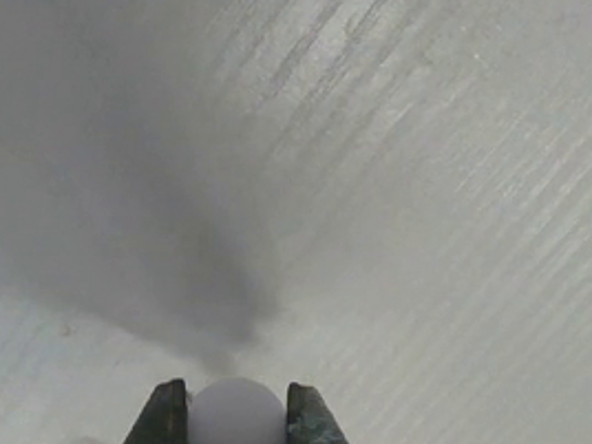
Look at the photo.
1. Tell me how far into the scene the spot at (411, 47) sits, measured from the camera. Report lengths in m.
About 0.139 meters.
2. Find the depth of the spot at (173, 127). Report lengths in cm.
Depth: 13.7 centimeters.
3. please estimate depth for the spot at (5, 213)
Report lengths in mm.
Close to 137 millimeters.
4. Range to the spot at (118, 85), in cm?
It's roughly 13.2 centimeters from the lens.
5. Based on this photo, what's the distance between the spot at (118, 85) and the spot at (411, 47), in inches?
Somewhere around 1.8 inches.
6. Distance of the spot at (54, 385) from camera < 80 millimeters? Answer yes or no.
no
